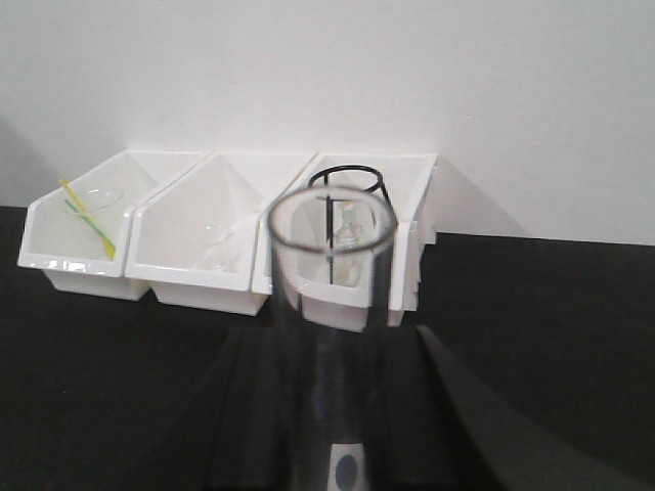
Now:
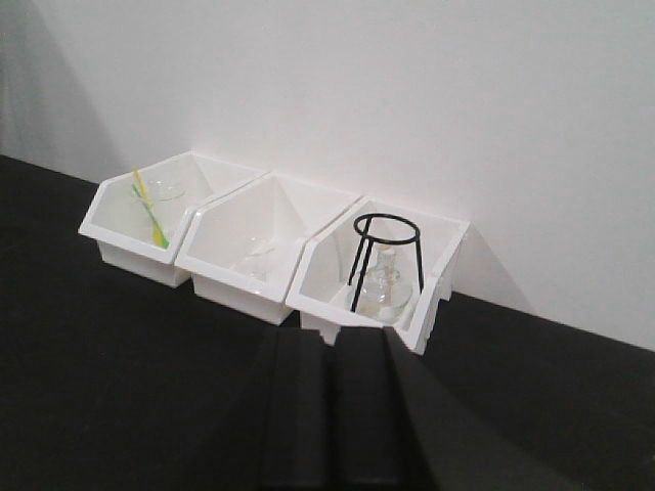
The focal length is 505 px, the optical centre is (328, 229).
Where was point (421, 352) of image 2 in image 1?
[412, 308]
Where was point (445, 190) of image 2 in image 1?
[403, 126]
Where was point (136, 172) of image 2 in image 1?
[67, 186]
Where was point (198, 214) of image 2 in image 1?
[137, 215]
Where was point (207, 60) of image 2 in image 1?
[113, 45]
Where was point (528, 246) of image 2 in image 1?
[505, 164]
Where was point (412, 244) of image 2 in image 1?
[378, 192]
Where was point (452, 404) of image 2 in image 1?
on the gripper
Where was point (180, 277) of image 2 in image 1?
[140, 288]
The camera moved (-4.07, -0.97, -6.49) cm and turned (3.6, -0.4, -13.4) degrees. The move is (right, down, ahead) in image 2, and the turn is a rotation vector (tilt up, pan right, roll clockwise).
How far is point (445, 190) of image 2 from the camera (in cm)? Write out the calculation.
Match in image 1: (403, 126)
Lens distortion: small
Corrected for the turn = (403, 126) rotated by (-3.6, 0.4, 13.4) degrees = (424, 179)
Disparity in x = 424 - 445 = -21 px
Pixels from centre = 424 - 328 = 96 px
Depth = (focal length * move right - pixels from centre * move ahead) / disparity = (505 * (-4.07) - 96 * (-6.49)) / (-21) = (-2055.35 - (-623.04)) / (-21) = -1432.31 / (-21) = 68.2 cm
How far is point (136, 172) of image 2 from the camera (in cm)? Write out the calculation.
Match in image 1: (67, 186)
Lens distortion: small
Corrected for the turn = (67, 186) rotated by (-3.6, 0.4, 13.4) degrees = (86, 159)
Disparity in x = 86 - 136 = -50 px
Pixels from centre = 86 - 328 = -242 px
Depth = (focal length * move right - pixels from centre * move ahead) / disparity = (505 * (-4.07) - (-242) * (-6.49)) / (-50) = (-2055.35 - 1570.58) / (-50) = -3625.93 / (-50) = 72.5 cm
